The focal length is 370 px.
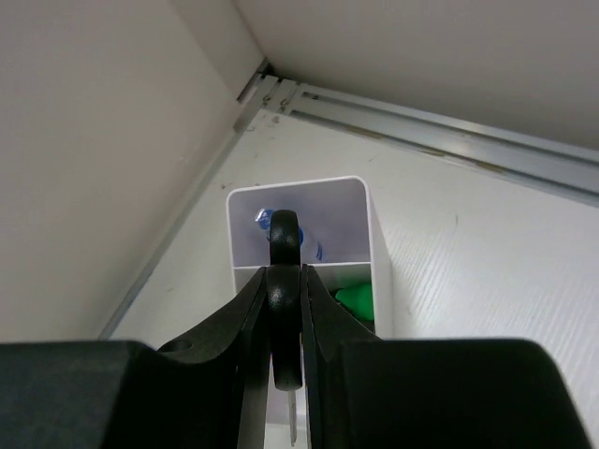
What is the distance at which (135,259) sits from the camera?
0.421 metres

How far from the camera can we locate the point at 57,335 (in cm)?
37.3

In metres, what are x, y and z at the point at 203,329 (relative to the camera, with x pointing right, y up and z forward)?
(-0.023, -0.024, 0.086)

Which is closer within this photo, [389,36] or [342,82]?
[389,36]

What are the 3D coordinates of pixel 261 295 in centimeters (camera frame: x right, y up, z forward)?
(-1.2, -2.0, 11.1)

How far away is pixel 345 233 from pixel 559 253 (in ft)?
0.569

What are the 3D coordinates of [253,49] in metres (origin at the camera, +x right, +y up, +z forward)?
(-0.061, 0.225, 0.465)

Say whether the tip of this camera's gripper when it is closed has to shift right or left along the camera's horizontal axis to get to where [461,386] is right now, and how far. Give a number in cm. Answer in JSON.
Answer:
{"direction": "right", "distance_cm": 1.8}

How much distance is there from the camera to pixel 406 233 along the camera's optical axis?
0.338 m

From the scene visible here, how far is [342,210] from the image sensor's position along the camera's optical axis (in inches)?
9.74

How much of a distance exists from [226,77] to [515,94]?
1.015ft

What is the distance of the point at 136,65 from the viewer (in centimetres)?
33.9

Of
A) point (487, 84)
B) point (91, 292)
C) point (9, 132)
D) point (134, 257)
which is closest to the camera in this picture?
point (9, 132)

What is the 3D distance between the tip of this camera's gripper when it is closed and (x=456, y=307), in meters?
0.205

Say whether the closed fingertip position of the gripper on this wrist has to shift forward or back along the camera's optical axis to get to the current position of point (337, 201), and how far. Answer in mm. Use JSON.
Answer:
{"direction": "forward", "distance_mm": 91}

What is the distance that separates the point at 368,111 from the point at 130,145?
0.852ft

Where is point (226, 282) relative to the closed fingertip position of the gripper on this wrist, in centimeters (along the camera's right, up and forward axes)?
(-7.1, -3.8, 23.3)

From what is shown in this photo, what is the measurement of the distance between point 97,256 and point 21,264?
0.069m

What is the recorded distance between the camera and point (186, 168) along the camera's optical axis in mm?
437

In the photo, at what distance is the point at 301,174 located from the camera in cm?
40.4

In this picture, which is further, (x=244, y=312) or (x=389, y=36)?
(x=389, y=36)

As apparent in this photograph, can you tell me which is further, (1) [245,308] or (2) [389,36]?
(2) [389,36]

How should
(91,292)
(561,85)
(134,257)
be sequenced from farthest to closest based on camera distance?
(134,257)
(91,292)
(561,85)

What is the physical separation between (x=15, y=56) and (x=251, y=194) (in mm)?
200

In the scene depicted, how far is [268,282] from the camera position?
0.386ft

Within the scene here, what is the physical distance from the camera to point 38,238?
32.2 cm

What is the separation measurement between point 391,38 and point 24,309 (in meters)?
0.424
